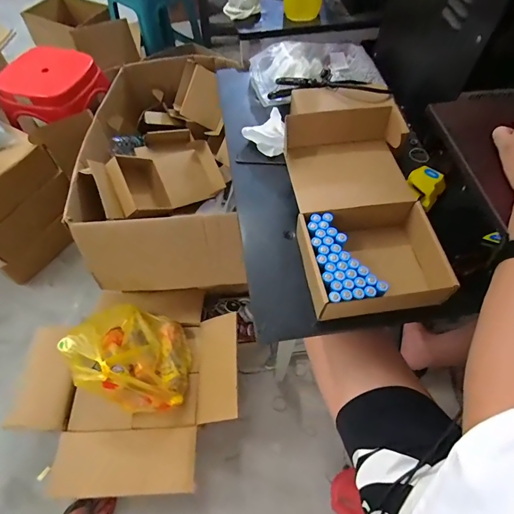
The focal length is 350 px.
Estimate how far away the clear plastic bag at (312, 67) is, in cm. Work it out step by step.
Edges: (249, 79), (372, 60)
True size ~ 23.3 cm
Size in the image = sqrt((372 - 249)**2 + (79 - 60)**2) = 124 px
Distance from the camera = focal length * true size / size in the image = 350 * 23.3 / 124 = 65.8 cm
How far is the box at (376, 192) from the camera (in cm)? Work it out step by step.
Edges: (340, 88), (388, 311)
True size ~ 32.0 cm
Size in the image = sqrt((388 - 340)**2 + (311 - 88)**2) = 228 px
Distance from the camera = focal length * true size / size in the image = 350 * 32.0 / 228 = 49.1 cm
